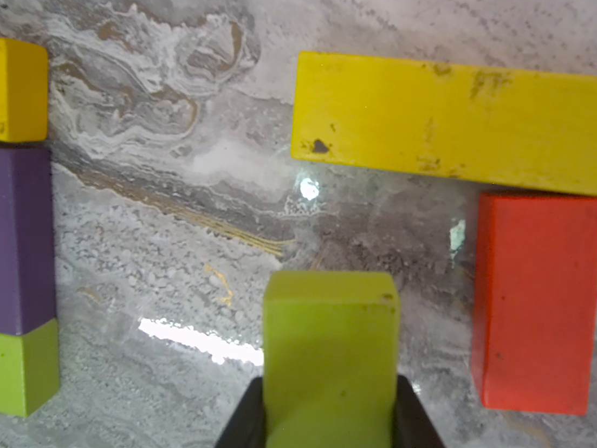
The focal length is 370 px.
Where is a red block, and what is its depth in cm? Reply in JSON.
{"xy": [536, 300], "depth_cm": 10.2}
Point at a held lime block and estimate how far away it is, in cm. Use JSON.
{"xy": [330, 333], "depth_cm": 7.9}
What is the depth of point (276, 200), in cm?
12.3
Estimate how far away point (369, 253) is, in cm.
12.1
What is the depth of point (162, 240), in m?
0.130
